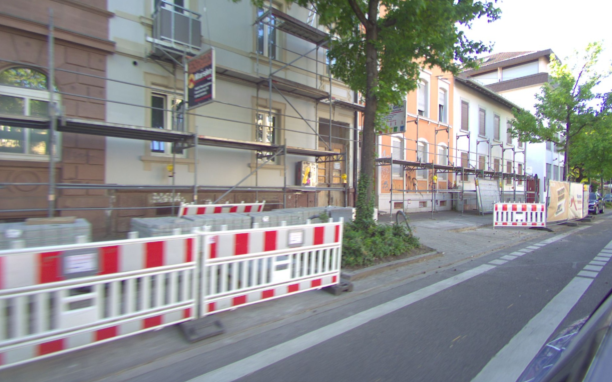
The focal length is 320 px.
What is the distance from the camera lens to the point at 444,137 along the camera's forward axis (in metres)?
18.7

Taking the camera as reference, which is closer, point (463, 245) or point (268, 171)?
point (463, 245)

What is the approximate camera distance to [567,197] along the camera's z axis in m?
14.1

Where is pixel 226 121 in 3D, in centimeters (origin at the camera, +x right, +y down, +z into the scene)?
(-243, -206, 970)

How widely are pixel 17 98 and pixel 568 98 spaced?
25.0 metres

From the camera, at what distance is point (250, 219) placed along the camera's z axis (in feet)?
22.1

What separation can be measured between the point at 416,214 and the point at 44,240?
1386 cm

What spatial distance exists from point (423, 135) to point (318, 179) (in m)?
7.72

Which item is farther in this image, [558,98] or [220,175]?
[558,98]

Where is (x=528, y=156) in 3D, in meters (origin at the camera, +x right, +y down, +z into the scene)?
(19.97, -2.98, 28.78)

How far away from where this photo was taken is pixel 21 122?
5987mm

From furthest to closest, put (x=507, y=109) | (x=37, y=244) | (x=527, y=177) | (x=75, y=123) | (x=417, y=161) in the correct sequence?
(x=527, y=177)
(x=507, y=109)
(x=417, y=161)
(x=75, y=123)
(x=37, y=244)

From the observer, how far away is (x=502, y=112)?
2474 centimetres

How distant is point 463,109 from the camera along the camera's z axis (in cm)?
2050

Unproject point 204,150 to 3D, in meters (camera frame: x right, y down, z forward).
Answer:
(-2.98, -1.16, 9.29)

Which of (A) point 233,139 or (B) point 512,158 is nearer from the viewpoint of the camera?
(A) point 233,139

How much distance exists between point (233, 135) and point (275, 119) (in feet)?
6.39

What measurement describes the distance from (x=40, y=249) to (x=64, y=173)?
125 inches

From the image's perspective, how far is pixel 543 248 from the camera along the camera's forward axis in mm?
8438

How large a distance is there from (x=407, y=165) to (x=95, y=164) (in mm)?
13399

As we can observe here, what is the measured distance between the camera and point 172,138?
316 inches

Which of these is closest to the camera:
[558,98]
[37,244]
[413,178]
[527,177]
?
[37,244]

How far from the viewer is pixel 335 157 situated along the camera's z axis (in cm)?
1096
